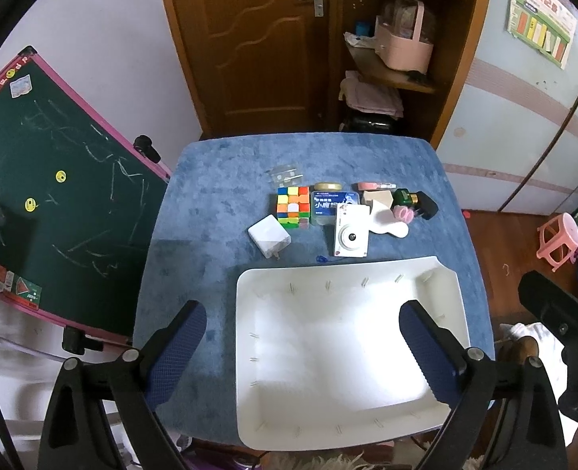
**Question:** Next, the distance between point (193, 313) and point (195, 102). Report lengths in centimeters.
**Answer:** Around 152.9cm, point to point.

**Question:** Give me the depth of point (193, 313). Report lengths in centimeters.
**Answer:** Its depth is about 10.1cm.

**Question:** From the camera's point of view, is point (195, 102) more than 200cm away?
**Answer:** no

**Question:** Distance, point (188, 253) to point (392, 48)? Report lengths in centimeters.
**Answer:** Close to 87.9cm.

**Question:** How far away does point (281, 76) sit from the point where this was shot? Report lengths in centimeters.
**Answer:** I'd estimate 114.3cm.

